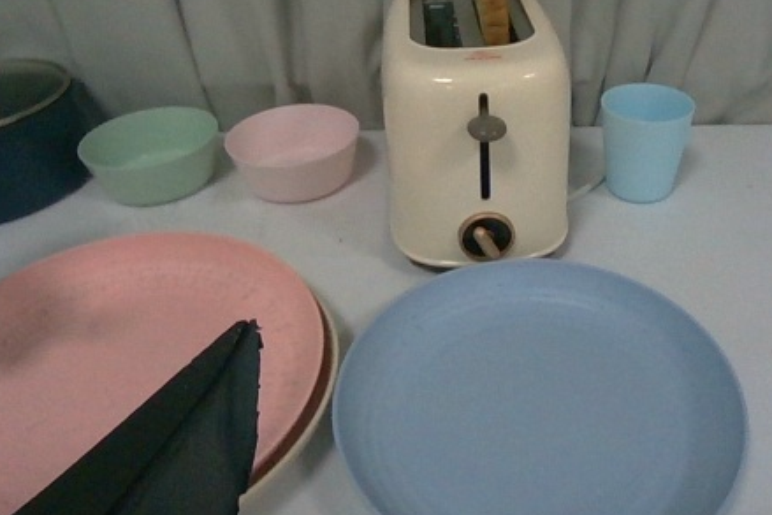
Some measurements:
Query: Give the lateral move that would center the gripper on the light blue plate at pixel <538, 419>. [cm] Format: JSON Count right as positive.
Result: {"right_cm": 3.7}
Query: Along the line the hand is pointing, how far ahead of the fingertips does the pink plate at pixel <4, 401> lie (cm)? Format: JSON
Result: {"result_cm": 20.8}
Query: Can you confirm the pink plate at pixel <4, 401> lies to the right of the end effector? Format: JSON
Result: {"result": false}
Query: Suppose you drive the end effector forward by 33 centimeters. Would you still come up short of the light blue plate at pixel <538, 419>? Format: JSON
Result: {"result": false}
